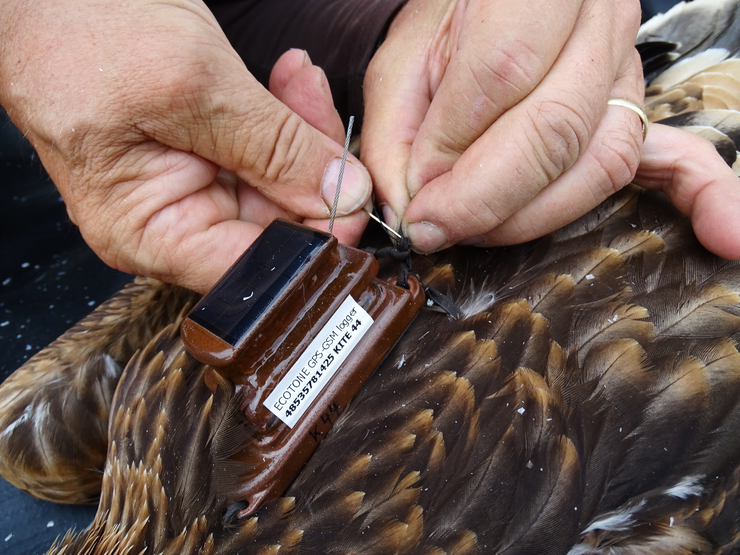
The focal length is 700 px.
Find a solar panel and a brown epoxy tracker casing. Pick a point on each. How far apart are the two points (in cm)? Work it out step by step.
Solar panel: pixel (257, 279), depth ≈ 16.6 cm
Brown epoxy tracker casing: pixel (288, 337), depth ≈ 17.2 cm
Offset across the image ≈ 1.6 cm
Depth offset = 17.2 - 16.6 = 0.6 cm
Distance = sqrt(offset across the image^2 + depth offset^2) = sqrt(1.6^2 + 0.6^2) = 1.7 cm
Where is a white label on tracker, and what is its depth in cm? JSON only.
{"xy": [318, 362], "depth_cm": 17.5}
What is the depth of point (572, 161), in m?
0.190
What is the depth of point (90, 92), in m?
0.181
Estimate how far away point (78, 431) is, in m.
0.248
